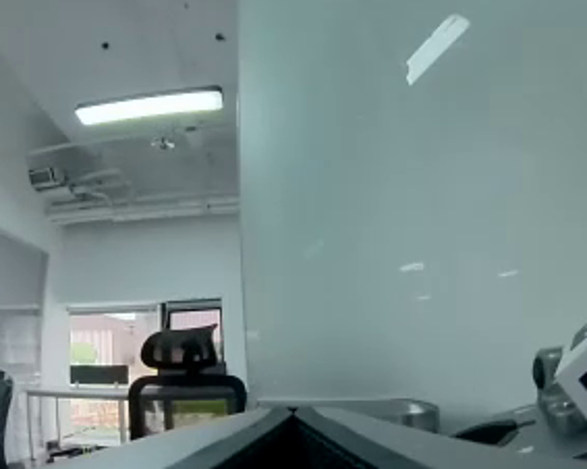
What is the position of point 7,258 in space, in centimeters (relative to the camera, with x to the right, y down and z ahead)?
(-315.7, 20.7, 272.9)

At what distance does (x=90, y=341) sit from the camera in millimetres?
3552

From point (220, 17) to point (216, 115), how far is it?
1208 millimetres

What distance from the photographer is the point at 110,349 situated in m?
3.540

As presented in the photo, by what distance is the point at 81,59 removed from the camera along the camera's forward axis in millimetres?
2519

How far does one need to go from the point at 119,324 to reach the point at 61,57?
3.167 meters

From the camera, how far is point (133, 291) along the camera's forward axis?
367.6 cm

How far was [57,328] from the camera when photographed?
11.039ft

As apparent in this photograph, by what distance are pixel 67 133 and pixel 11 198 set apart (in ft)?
3.410

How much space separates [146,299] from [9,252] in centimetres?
171.3

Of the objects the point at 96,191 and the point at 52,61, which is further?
the point at 96,191

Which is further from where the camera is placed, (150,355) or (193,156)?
(193,156)

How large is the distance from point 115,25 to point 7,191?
7.072 ft

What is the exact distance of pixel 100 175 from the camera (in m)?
3.538

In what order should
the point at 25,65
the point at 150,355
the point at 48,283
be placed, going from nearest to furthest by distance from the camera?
the point at 150,355, the point at 25,65, the point at 48,283

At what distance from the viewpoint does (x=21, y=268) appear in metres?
2.946

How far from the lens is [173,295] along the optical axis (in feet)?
12.088

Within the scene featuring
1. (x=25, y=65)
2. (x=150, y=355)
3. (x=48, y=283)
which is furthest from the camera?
(x=48, y=283)

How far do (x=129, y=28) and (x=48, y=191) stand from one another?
2.328 m

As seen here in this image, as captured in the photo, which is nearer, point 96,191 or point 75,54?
point 75,54

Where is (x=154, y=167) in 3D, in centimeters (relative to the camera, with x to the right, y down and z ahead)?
(-188.4, -93.8, 403.1)

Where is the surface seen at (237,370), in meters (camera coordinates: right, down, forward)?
(-0.651, 1.571, 3.378)

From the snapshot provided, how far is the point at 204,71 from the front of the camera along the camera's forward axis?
9.487ft
